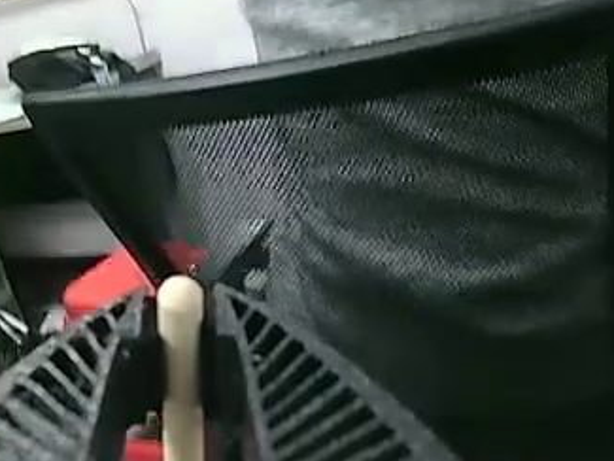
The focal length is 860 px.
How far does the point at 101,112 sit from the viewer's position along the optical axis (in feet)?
2.188

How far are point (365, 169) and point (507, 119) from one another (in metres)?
0.111

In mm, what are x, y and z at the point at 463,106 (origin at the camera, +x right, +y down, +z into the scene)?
(114, -91, 635)

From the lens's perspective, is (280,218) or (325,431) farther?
(280,218)

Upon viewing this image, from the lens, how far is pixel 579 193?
26.33 inches

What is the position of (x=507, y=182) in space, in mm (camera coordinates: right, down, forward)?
(150, -37, 662)

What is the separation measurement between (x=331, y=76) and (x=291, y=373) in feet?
1.712

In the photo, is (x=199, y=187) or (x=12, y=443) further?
(x=199, y=187)

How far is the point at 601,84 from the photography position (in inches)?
24.35

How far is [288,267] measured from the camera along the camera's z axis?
29.81 inches

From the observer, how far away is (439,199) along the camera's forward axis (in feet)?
2.211

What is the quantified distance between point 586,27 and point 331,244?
0.848 ft

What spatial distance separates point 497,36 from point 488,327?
250 mm

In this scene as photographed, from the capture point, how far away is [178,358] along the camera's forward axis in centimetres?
13.1

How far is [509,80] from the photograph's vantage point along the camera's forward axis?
0.624m

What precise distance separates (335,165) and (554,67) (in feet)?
0.575

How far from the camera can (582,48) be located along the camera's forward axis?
59.7 centimetres

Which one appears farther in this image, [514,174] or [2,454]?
[514,174]

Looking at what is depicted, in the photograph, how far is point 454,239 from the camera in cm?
69.2

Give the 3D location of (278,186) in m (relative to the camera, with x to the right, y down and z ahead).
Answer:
(-0.023, -0.036, 0.699)

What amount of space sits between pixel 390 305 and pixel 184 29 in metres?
1.677
